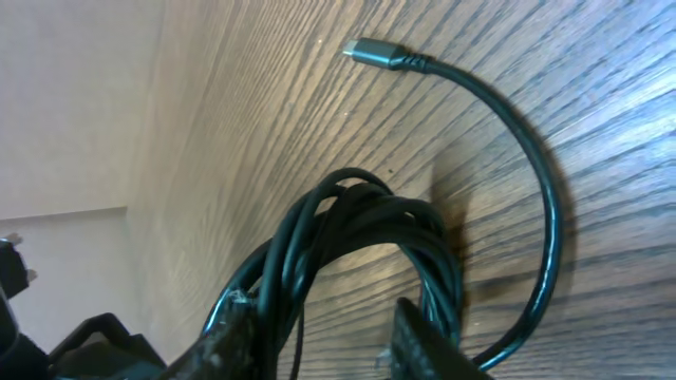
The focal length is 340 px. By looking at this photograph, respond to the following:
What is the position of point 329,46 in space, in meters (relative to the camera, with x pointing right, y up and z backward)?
(-0.003, 0.075, -0.182)

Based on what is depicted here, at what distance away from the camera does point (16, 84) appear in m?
0.441

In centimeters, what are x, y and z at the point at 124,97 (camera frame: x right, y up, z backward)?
(-32.1, 13.7, -51.7)

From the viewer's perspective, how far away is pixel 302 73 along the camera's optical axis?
0.203 meters

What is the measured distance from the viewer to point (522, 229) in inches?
4.56

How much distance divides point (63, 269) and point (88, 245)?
0.065 m

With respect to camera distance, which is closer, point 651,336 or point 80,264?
point 651,336

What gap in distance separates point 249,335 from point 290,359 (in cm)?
20.1

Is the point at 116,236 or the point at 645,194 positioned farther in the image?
the point at 116,236

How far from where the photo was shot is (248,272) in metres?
0.093

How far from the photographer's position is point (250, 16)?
244 millimetres

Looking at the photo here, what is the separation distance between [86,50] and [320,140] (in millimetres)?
416

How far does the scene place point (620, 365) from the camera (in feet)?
0.324

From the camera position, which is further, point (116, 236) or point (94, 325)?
point (116, 236)

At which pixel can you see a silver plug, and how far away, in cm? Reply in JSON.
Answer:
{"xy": [369, 51], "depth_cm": 15.0}

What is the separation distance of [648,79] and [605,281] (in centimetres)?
5.6

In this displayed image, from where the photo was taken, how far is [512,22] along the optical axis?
11.1 cm

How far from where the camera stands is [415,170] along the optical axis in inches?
5.80
